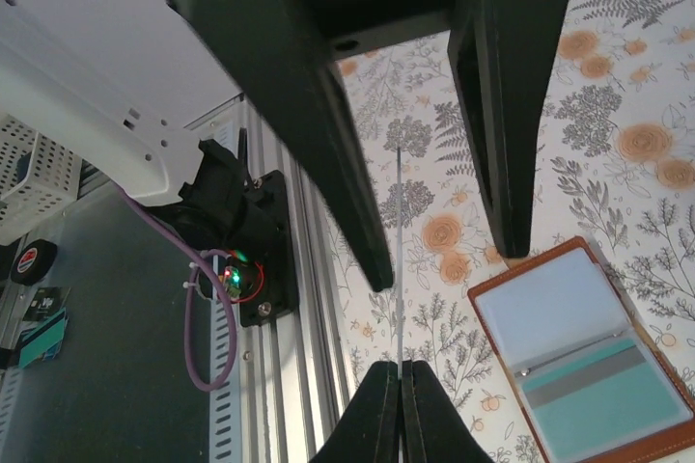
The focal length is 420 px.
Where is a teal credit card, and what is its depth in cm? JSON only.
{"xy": [604, 400], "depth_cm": 28.2}
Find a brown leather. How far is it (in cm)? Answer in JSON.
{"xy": [692, 431], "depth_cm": 26.1}
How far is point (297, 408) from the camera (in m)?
0.387
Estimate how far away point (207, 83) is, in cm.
64.5
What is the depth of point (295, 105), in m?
0.085
